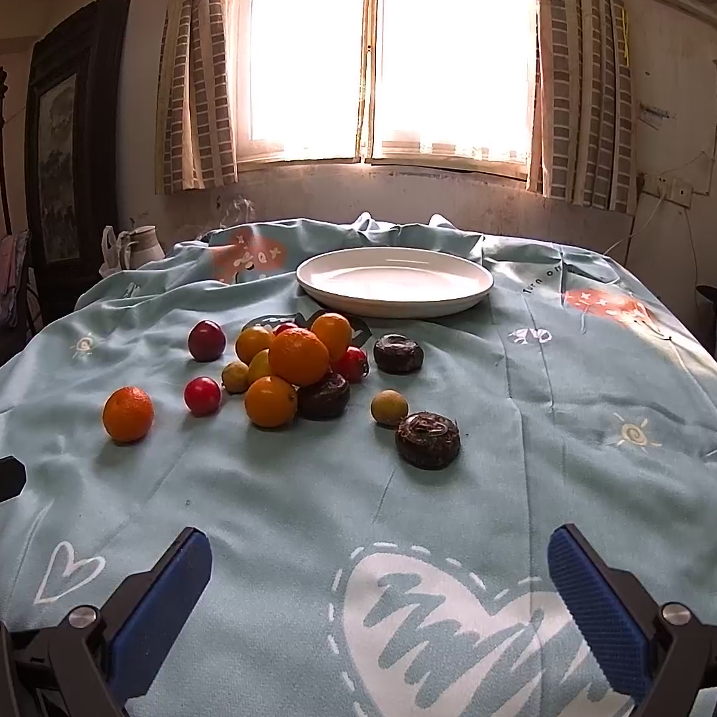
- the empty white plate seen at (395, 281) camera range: 54.1cm
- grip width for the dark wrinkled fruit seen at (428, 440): 4.4cm
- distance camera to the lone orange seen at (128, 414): 26.3cm
